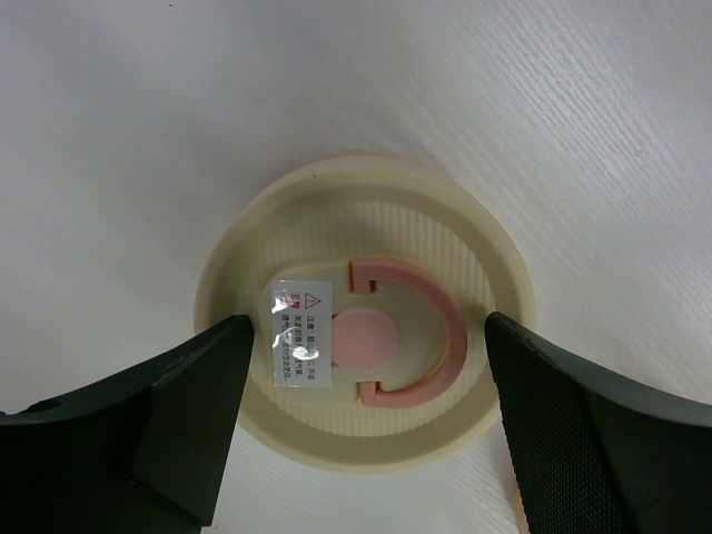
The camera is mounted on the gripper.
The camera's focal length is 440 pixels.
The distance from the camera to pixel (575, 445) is 8.3 centimeters.
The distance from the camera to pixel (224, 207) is 19.1 centimeters.
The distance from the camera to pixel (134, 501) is 7.9 centimeters.
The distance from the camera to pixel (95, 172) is 18.6 centimeters.
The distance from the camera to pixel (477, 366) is 15.6 centimeters.
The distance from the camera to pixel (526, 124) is 18.2 centimeters.
